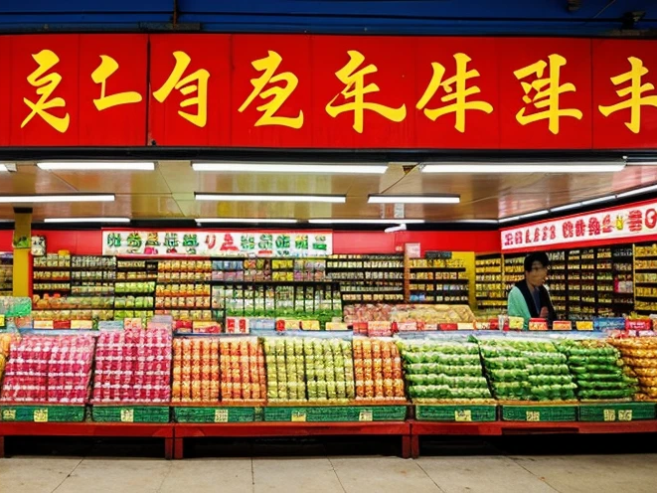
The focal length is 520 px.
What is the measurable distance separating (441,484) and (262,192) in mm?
4770

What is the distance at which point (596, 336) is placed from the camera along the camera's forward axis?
6.32 metres

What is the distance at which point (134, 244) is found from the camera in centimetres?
1264

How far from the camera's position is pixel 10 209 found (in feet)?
30.8

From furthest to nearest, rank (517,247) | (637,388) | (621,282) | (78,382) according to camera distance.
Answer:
(517,247)
(621,282)
(637,388)
(78,382)

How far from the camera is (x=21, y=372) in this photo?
473 cm

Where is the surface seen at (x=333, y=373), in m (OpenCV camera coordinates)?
(0.03, 1.25, 5.18)

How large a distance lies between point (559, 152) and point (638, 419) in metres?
2.72

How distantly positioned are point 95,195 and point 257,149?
4.00 m

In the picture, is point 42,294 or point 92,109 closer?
point 92,109

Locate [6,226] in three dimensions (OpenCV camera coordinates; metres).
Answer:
(-9.12, -0.58, 13.68)

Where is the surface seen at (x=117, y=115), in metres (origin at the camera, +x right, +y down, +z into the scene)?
(-2.06, -1.28, 4.86)

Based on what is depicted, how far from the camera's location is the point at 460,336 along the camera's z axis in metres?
6.04

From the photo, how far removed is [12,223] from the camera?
44.5 feet

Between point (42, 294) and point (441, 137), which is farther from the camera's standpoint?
point (42, 294)

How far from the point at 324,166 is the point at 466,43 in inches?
72.6

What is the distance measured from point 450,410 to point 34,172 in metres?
5.37

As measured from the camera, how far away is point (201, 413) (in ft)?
15.8

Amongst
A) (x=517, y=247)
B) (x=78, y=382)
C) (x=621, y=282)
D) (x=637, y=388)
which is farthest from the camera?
(x=517, y=247)

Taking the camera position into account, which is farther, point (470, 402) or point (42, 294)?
point (42, 294)

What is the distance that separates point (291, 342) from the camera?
209 inches

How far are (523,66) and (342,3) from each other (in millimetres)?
2079

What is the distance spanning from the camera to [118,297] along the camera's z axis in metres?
11.5
